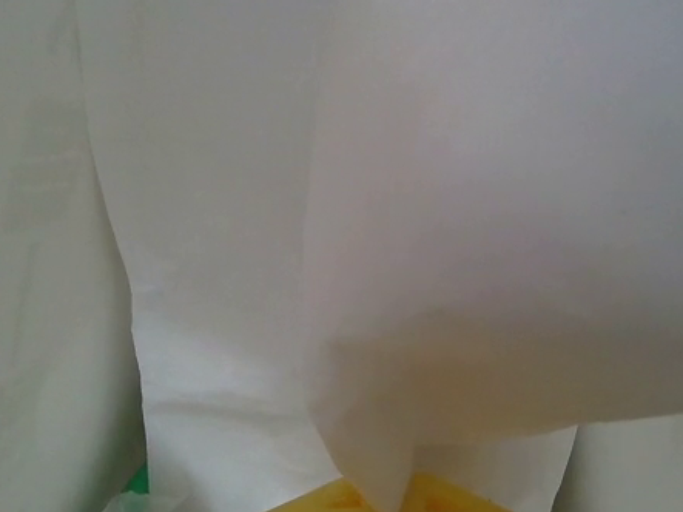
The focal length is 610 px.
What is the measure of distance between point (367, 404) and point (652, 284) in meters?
0.04

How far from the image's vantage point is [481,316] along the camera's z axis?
85mm

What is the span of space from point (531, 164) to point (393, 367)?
3.5 cm

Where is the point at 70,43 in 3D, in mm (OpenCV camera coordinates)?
(-41, -32, 96)

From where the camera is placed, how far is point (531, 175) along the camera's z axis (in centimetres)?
7.9

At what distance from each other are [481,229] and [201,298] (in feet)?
0.18

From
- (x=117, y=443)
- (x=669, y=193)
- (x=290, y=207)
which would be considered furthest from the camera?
(x=117, y=443)

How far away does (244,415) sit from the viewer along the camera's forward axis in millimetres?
115

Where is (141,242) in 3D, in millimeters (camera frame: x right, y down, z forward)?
(-36, -2, 113)

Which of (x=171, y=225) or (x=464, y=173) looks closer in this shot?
(x=464, y=173)

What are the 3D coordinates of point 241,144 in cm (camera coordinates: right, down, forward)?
(-1.6, -1.8, 10.1)

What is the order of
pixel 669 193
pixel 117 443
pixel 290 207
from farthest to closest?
pixel 117 443 → pixel 290 207 → pixel 669 193

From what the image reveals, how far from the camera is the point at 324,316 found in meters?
0.10

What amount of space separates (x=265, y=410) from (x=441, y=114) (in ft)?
0.21

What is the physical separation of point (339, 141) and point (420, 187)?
1.5 cm

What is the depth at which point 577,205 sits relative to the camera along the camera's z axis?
0.255ft

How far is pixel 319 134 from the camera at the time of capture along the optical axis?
9.4 centimetres

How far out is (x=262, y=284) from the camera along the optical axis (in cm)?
10.6

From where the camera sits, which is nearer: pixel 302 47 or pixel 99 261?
pixel 302 47

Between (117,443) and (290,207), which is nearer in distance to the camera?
(290,207)

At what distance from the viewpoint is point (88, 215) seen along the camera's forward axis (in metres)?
0.11

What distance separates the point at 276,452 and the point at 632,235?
0.244 feet

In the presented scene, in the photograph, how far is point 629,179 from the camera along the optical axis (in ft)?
0.25
